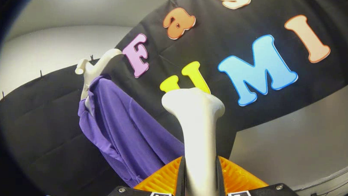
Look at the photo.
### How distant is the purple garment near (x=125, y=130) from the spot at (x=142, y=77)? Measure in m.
roughly 0.696 metres

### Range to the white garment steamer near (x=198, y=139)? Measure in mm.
roughly 130 millimetres

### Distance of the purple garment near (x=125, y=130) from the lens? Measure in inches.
roughly 14.0 inches

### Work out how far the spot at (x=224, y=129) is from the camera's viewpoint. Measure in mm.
roughly 743 millimetres

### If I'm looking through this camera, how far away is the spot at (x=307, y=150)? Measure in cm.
roughly 17.4 centimetres

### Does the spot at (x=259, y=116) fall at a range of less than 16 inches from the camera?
no

